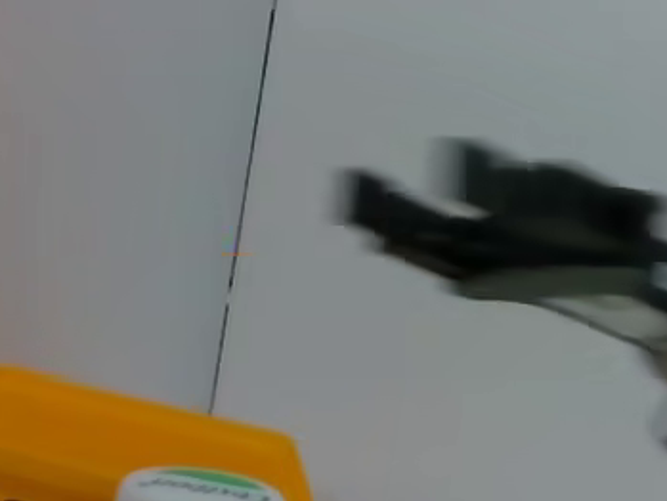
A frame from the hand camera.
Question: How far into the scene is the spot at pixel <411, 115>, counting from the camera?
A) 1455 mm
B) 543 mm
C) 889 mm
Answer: C) 889 mm

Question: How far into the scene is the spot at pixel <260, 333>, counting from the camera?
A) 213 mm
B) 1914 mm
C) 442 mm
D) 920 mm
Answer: D) 920 mm

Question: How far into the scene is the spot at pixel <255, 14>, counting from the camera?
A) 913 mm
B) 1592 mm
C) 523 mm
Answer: A) 913 mm

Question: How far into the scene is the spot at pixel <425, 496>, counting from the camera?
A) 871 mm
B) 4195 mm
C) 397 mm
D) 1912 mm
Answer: A) 871 mm

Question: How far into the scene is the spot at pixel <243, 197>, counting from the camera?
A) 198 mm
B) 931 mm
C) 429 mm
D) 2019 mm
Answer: B) 931 mm

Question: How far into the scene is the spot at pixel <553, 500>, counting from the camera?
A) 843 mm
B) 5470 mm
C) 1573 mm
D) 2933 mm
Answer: A) 843 mm

